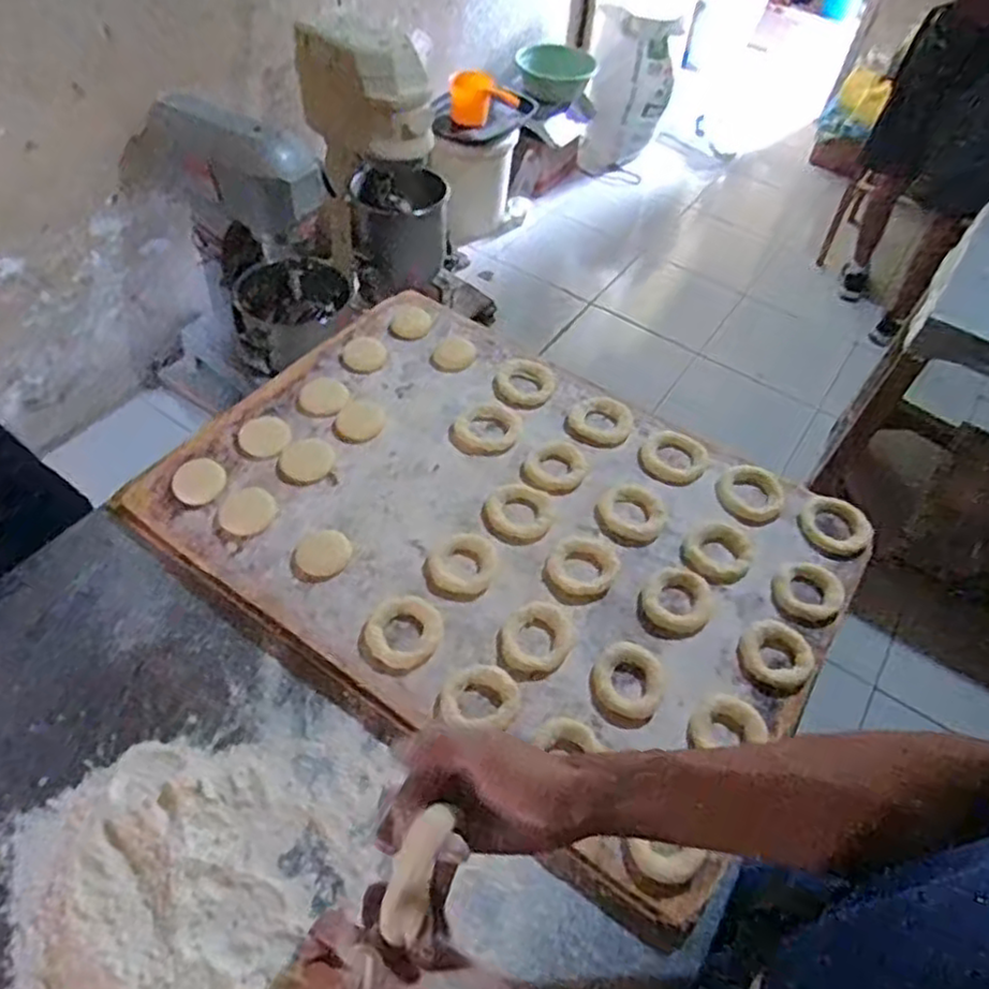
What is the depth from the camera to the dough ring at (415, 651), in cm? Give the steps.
Edges: (360, 635), (443, 635)
Real size parallel to the image plane ≈ 6.7 cm
Size in the image = 443 - 360 = 83 px
Focal length ≈ 720 px
Distance = focal length · real size / size in the image = 720 · 6.7 / 83 = 58.1 cm
